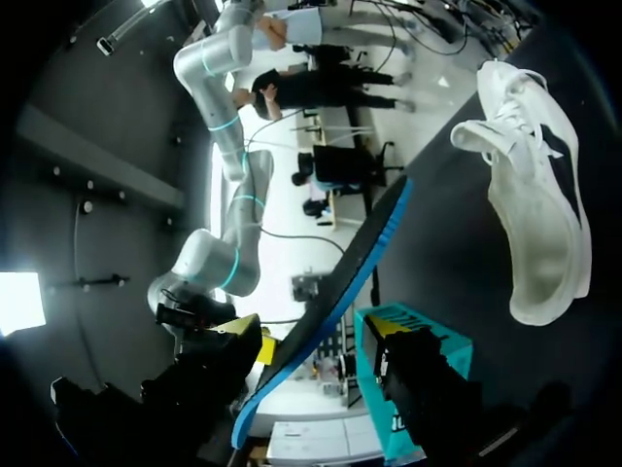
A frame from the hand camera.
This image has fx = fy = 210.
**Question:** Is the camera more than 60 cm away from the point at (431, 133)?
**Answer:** yep

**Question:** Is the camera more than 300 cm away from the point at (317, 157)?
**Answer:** nope

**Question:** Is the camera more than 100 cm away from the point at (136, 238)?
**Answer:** yep

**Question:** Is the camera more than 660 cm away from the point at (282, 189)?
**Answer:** nope

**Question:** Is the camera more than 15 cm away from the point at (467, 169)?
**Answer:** yep

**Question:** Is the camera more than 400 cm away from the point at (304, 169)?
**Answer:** nope

